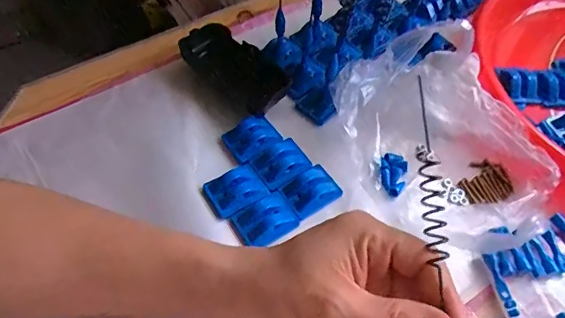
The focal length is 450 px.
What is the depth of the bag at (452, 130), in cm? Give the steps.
Edge pixels: (392, 40), (518, 246)
Actual span ≈ 19.4 cm
Span in pixels = √((518 - 392)² + (246 - 40)²) = 241 px
Distance = focal length · actual span / span in pixels = 450 · 19.4 / 241 = 36.2 cm
